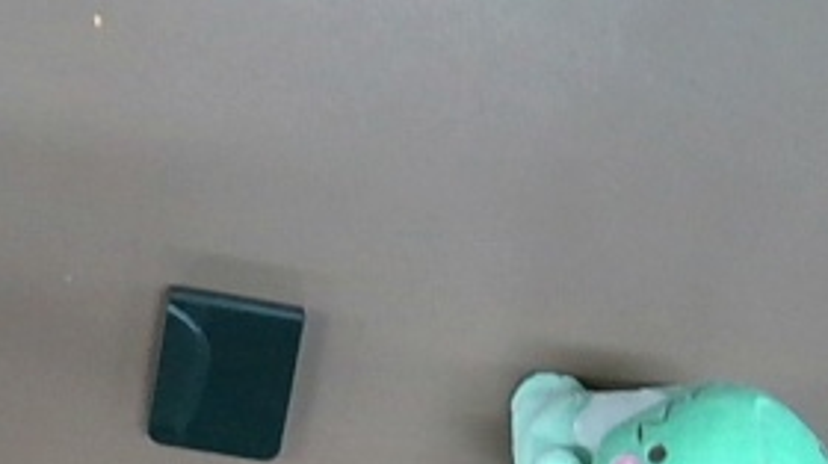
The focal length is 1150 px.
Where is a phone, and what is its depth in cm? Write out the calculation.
Pixel: (223, 370)
Edges: (211, 454), (237, 297)
Size in the image = sqrt((237 - 211)**2 + (454 - 297)**2) = 159 px
True size ~ 8.6 cm
Depth = focal length * true size / size in the image = 1150 * 8.6 / 159 = 62.2 cm
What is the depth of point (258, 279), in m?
0.598
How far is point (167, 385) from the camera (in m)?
0.598
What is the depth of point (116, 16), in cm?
57.3
